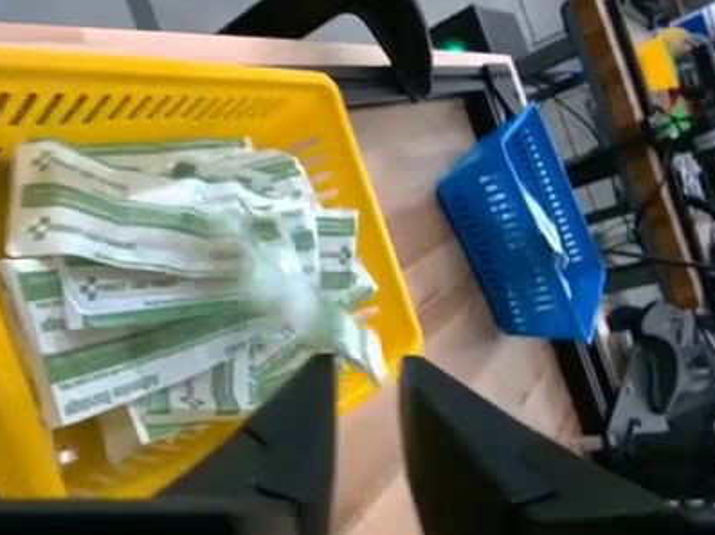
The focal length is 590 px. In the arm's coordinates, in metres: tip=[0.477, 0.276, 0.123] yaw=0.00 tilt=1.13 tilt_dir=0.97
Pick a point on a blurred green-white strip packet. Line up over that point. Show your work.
Blurred green-white strip packet: at (272, 280)
Going straight down, the gripper lands at: (128, 446)
Gap right in the image ≈ 0.022 m
Gap up in the image ≈ 0.049 m
Image right, in the arm's axes = (cos(yaw), sin(yaw)) = (cos(0.00), sin(0.00)) = (1.000, 0.000)
Image up, in the arm's axes = (-sin(yaw), cos(yaw)) = (0.000, 1.000)
Move = gap right · image right + gap up · image up = 0.022 · (1.000, 0.000) + 0.049 · (0.000, 1.000) = (0.022, 0.049) m
New position = tip + move = (0.477, 0.276) + (0.022, 0.049) = (0.499, 0.325) m
Distance to move = √(0.022² + 0.049²) = 0.054 m
Lined up before the move (within 0.02 m)? 0.054 ≥ 0.02, so no
